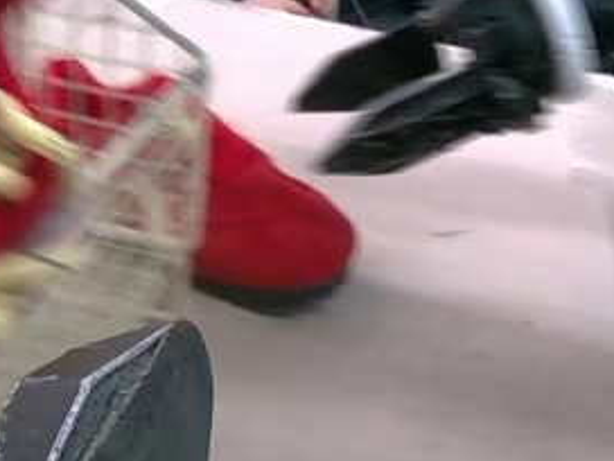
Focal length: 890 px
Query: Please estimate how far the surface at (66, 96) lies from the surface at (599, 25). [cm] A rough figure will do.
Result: 23 cm
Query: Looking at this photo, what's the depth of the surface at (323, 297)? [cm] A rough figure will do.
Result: 39 cm
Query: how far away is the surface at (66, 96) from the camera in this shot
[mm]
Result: 403 mm
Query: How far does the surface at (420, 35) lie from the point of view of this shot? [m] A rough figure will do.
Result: 0.38 m
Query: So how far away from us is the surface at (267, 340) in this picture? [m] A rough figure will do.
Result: 0.36 m
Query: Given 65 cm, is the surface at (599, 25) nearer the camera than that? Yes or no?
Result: yes
